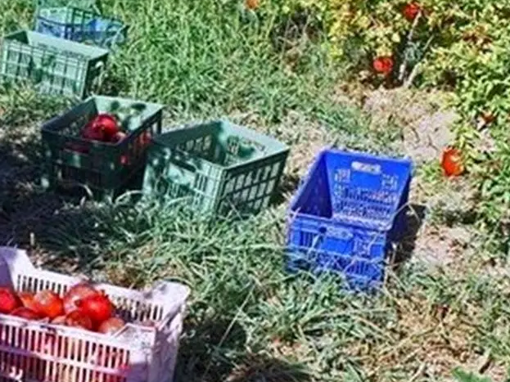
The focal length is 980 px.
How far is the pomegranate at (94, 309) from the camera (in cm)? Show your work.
Opposite edges: (88, 294), (106, 320)
Physical span ~ 8.9 cm
Apparent span = sqrt((106 - 88)**2 + (320 - 294)**2) = 32 px
Depth = focal length * physical span / apparent span = 980 * 8.9 / 32 = 272.6 cm
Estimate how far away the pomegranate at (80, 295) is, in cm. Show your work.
Opposite edges: (64, 311), (96, 288)
Physical span ~ 11.5 cm
Apparent span = sqrt((96 - 64)**2 + (311 - 288)**2) = 39 px
Depth = focal length * physical span / apparent span = 980 * 11.5 / 39 = 289.0 cm
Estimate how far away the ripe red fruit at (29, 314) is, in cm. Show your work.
Opposite edges: (14, 310), (43, 318)
Physical span ~ 8.5 cm
Apparent span = sqrt((43 - 14)**2 + (318 - 310)**2) = 30 px
Depth = focal length * physical span / apparent span = 980 * 8.5 / 30 = 277.7 cm
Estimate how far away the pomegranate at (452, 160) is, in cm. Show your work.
Opposite edges: (452, 146), (452, 177)
Physical span ~ 12.6 cm
Apparent span = 177 - 146 = 31 px
Depth = focal length * physical span / apparent span = 980 * 12.6 / 31 = 398.3 cm
